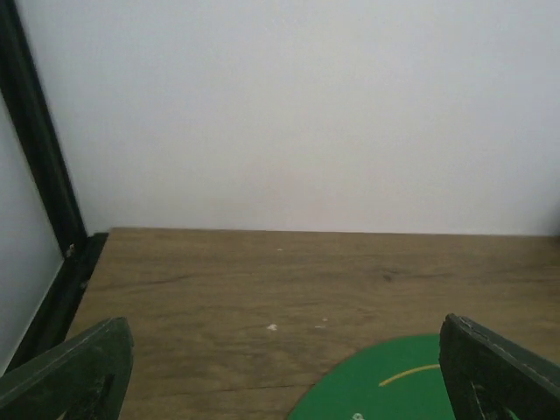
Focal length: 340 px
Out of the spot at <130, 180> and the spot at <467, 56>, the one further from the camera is the spot at <130, 180>.
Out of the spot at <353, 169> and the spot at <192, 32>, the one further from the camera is the spot at <353, 169>.
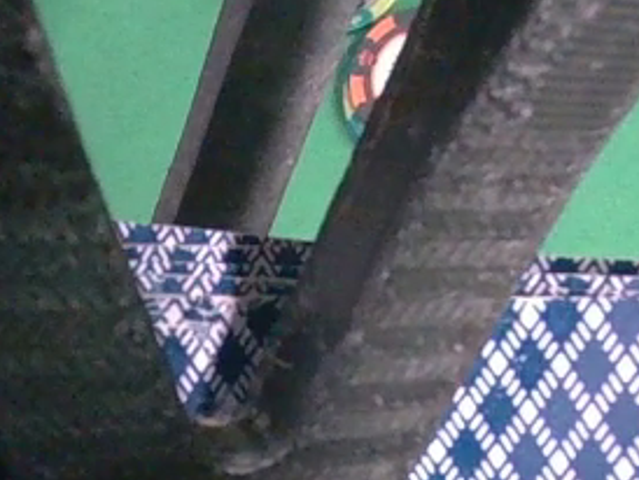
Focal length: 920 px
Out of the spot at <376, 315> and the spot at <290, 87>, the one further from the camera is the spot at <290, 87>.
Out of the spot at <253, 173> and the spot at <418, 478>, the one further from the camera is the spot at <253, 173>.
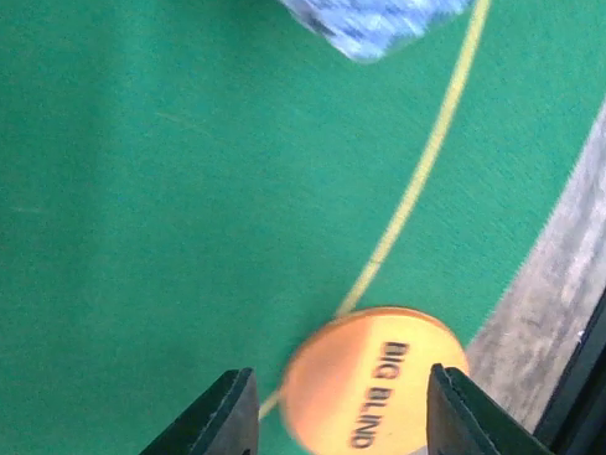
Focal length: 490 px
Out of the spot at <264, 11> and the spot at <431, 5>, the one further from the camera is the spot at <264, 11>.
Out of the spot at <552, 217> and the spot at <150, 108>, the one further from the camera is the spot at <552, 217>.
